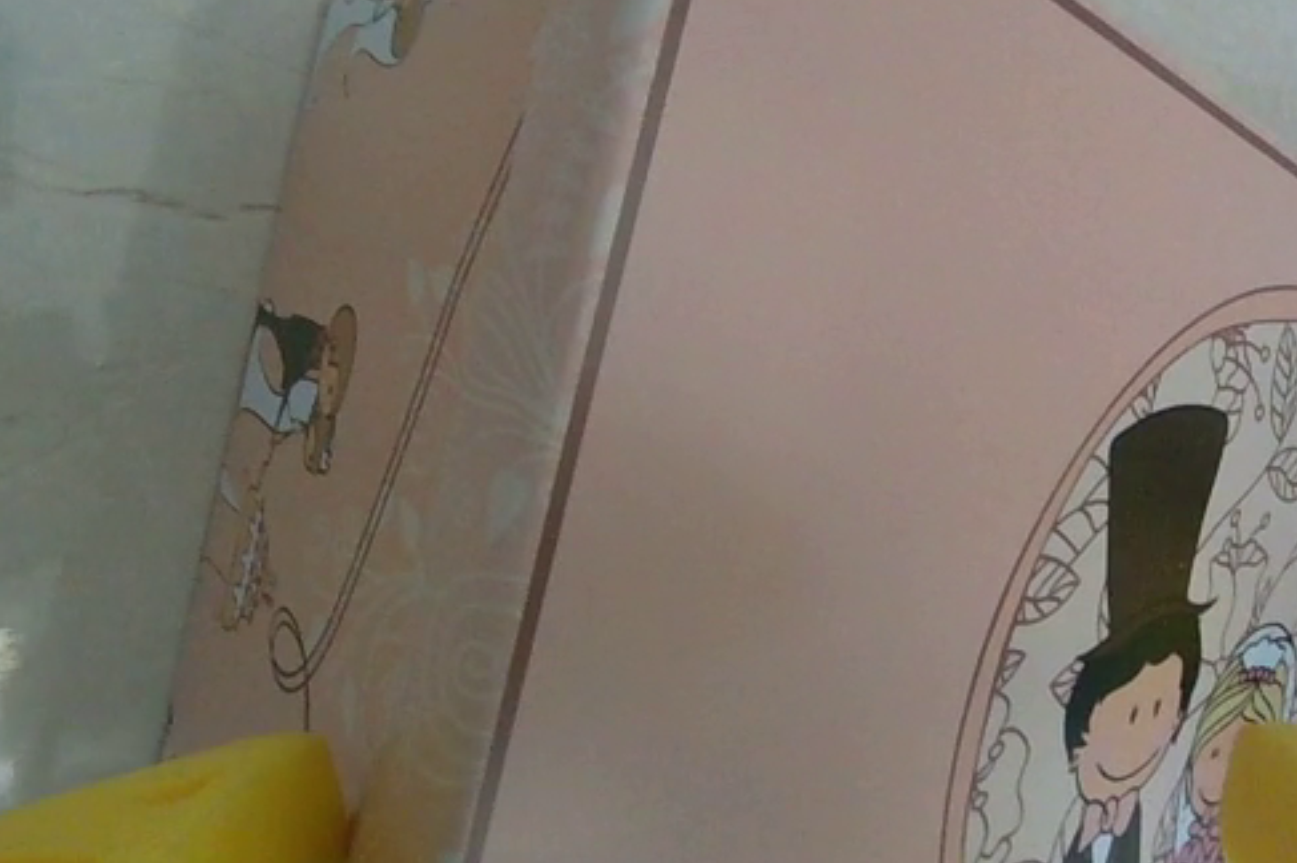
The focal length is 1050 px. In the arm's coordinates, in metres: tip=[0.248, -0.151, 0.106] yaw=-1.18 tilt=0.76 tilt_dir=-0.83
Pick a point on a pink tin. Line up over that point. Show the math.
Pink tin: at (824, 424)
Where the gripper would land: (750, 764)
Offset right in the picture ≈ 0.008 m
Offset up in the picture ≈ 0.031 m
Picture right, in the arm's axes = (cos(yaw), sin(yaw)) = (cos(-1.18), sin(-1.18)) = (0.381, -0.925)
Picture up, in the arm's axes = (-sin(yaw), cos(yaw)) = (0.925, 0.381)
Move = offset right · picture right + offset up · picture up = 0.008 · (0.381, -0.925) + 0.031 · (0.925, 0.381) = (0.032, 0.004) m
Target = tip + move = (0.248, -0.151) + (0.032, 0.004) = (0.280, -0.147) m
Distance to move = √(0.032² + 0.004²) = 0.032 m
Lined up before moving (within 0.02 m)? 0.032 ≥ 0.02, so no
